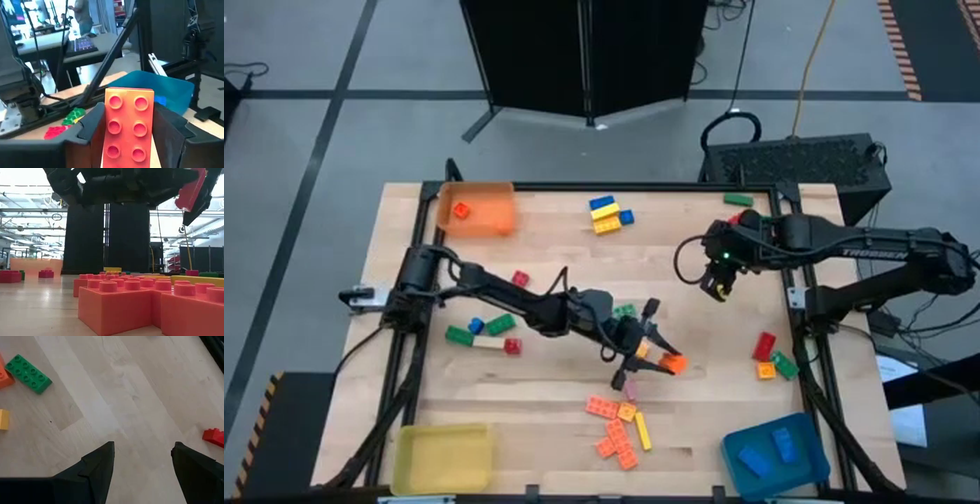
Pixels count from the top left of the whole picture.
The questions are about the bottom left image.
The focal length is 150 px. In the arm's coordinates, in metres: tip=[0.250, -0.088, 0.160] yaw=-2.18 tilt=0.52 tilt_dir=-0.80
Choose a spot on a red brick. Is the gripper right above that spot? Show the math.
Red brick: at (222, 438)
Going straight down, the gripper lands at: (125, 445)
Error right in the image ~ 0.176 m
Error up in the image ~ 0.013 m
Image right, in the arm's axes = (cos(yaw), sin(yaw)) = (cos(-2.18), sin(-2.18)) = (-0.572, -0.820)
Image up, in the arm's axes = (-sin(yaw), cos(yaw)) = (0.820, -0.572)
Move = error right * image right + error up * image up = 0.176 * (-0.572, -0.820) + 0.013 * (0.820, -0.572) = (-0.090, -0.152) m
Target = tip + move = (0.250, -0.088) + (-0.090, -0.152) = (0.160, -0.240) m
Length of the move = sqrt((-0.090)**2 + (-0.152)**2) = 0.177 m
Lined up (within 0.02 m)? 0.177 >= 0.02, so no
